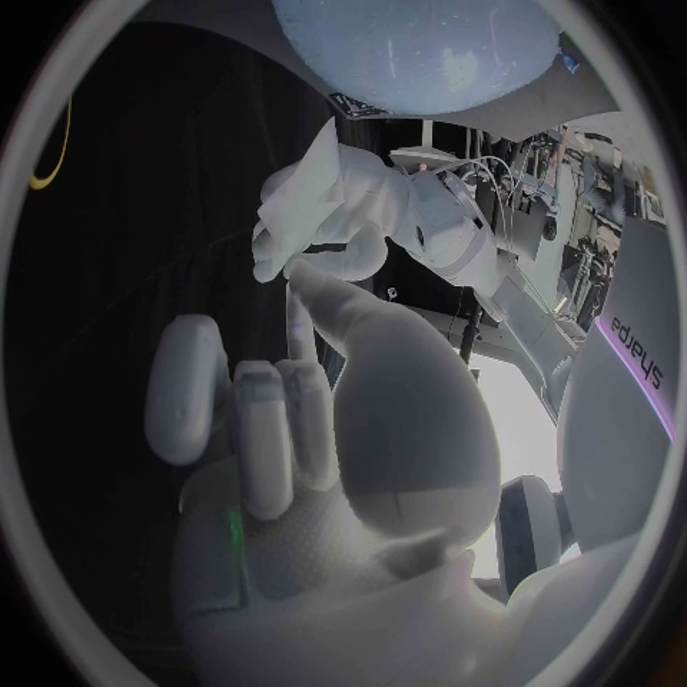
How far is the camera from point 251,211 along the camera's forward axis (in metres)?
0.606

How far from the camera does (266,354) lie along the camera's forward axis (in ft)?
2.856

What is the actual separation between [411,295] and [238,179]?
2709mm

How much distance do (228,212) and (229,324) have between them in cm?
31.6

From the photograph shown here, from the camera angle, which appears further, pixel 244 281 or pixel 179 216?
pixel 244 281

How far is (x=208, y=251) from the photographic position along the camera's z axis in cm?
49.2

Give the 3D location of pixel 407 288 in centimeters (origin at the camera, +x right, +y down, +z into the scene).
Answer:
(104.9, -66.4, 276.4)

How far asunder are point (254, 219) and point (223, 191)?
0.150 meters

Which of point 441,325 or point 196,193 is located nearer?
point 196,193

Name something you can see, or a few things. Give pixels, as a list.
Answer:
- mask [322, 179]

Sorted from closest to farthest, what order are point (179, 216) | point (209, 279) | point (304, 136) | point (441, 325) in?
point (179, 216) → point (209, 279) → point (304, 136) → point (441, 325)

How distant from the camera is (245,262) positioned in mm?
648

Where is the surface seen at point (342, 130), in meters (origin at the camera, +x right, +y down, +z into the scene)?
(0.033, -1.269, 1.100)

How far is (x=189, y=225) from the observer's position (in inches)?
16.12

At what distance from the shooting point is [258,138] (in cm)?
51.8

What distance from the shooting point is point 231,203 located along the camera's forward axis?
0.518m

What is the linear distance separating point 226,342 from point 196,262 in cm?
25.7

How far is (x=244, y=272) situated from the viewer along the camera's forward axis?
2.142 feet
